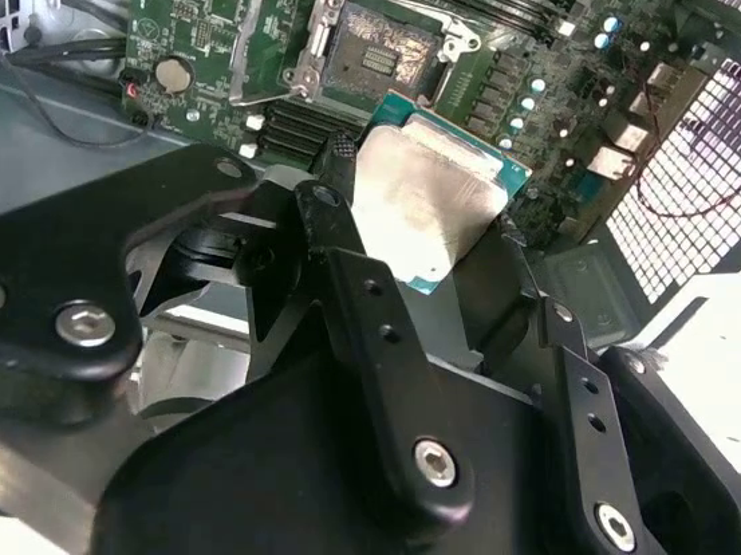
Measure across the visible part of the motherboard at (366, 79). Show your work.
Physical size ~ 30.3 cm
Edges: (123, 79), (643, 79)
Size in the image = 643 - 123 = 520 px
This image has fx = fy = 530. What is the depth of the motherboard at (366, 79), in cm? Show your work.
Distance = focal length * physical size / size in the image = 530 * 30.3 / 520 = 30.9 cm
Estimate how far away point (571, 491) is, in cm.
6.9
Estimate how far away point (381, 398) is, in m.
0.067
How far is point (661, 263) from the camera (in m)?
0.274
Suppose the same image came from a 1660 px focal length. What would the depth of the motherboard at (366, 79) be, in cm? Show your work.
Distance = focal length * physical size / size in the image = 1660 * 30.3 / 520 = 96.7 cm
